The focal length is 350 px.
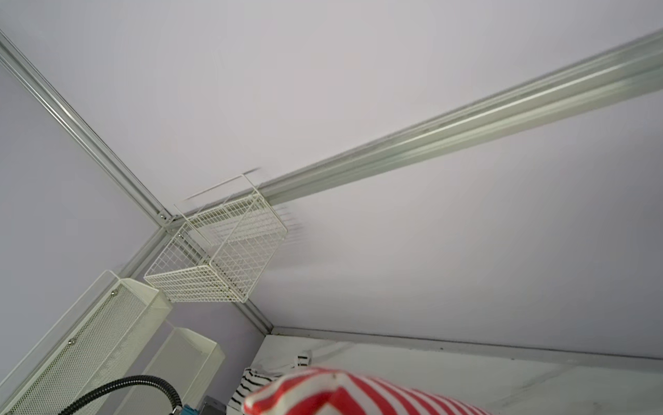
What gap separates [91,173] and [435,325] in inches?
30.27

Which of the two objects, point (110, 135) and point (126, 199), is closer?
point (110, 135)

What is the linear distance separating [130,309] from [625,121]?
31.58 inches

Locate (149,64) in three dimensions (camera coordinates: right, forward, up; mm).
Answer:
(-280, 514, 205)

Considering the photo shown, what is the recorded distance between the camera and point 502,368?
574mm

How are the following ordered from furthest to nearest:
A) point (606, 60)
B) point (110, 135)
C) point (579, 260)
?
point (110, 135) → point (579, 260) → point (606, 60)

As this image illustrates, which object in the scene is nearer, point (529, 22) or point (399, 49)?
point (529, 22)

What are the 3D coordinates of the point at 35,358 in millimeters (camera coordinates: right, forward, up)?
(-566, 594, -270)

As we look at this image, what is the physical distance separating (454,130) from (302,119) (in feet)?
0.623

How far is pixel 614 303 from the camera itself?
1.591 ft

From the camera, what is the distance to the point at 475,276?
0.548 m

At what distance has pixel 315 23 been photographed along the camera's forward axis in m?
0.386

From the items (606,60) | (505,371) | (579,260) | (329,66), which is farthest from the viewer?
(505,371)

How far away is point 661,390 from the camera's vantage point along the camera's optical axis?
46.5 cm

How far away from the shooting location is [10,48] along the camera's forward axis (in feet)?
2.024

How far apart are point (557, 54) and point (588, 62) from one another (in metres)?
0.024

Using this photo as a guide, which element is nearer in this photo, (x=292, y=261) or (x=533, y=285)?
(x=533, y=285)

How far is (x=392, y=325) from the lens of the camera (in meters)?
0.730

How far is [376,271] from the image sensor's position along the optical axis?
629 mm

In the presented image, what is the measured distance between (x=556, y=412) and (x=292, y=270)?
0.475 meters

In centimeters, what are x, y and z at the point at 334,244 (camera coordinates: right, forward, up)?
(0.1, 62.7, -6.2)

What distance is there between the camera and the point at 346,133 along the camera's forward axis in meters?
0.465

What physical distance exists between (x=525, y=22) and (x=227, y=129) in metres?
0.392
